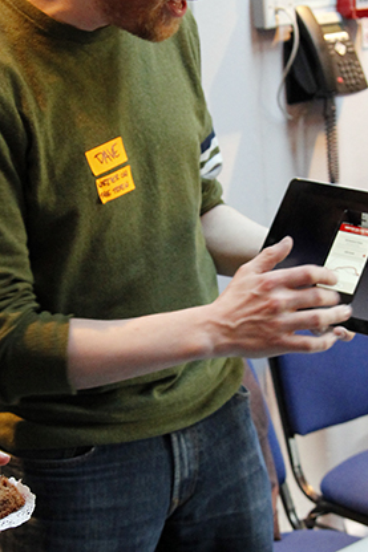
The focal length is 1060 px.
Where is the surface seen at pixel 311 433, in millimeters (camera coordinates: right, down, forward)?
(397, 491, 3288)

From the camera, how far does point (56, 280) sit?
177 cm

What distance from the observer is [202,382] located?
6.23 feet

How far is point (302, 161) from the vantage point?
339 cm

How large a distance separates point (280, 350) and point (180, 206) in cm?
33

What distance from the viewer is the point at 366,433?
147 inches

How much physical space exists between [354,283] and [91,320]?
17.6 inches

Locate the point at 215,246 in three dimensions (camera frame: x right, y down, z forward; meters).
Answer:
(0.06, -0.06, 2.11)

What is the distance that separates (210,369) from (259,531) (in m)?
0.32

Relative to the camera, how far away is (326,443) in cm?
359

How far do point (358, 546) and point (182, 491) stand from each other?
322 millimetres

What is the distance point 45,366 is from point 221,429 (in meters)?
0.43

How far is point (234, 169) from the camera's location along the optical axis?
320 centimetres

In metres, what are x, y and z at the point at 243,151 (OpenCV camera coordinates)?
(0.18, -0.38, 3.22)

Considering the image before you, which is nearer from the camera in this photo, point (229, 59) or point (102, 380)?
point (102, 380)

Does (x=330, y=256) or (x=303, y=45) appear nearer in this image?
(x=330, y=256)

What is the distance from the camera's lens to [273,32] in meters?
3.24

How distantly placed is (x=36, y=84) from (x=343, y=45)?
1823 millimetres

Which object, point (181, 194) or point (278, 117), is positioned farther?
point (278, 117)

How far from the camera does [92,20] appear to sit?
181 cm

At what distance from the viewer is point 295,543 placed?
2.53m
